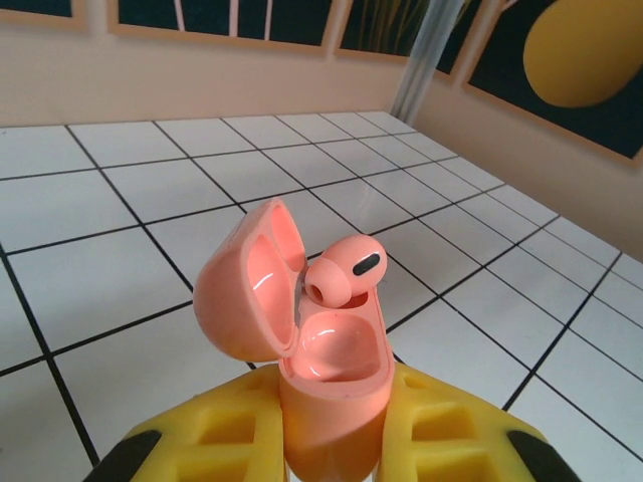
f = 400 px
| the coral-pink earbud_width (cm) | 1.4 |
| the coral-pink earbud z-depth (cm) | 9.5 |
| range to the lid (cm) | 6.2 |
